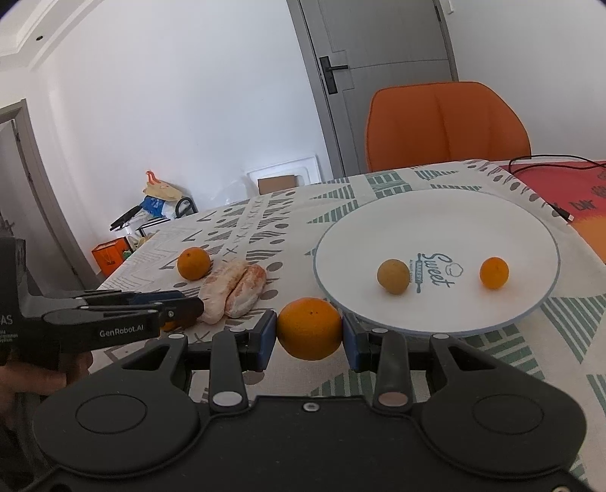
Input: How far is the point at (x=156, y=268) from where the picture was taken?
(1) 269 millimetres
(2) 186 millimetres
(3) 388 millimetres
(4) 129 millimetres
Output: (3) 388 millimetres
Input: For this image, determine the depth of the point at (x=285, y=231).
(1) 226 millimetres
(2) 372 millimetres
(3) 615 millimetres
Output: (2) 372 millimetres
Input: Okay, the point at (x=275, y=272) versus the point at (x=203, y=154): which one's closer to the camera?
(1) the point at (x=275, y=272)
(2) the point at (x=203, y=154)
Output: (1) the point at (x=275, y=272)
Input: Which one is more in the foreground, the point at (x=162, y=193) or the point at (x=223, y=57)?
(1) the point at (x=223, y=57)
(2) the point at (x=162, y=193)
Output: (1) the point at (x=223, y=57)
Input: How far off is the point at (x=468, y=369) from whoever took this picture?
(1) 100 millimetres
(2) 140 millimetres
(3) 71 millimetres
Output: (3) 71 millimetres
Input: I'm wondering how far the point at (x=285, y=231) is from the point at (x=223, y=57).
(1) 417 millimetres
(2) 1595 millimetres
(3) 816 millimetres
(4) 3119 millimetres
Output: (2) 1595 millimetres
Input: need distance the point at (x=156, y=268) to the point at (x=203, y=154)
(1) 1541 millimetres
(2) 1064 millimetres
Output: (1) 1541 millimetres
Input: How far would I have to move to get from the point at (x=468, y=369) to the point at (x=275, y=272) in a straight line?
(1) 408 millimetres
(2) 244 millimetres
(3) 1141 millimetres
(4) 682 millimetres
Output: (2) 244 millimetres
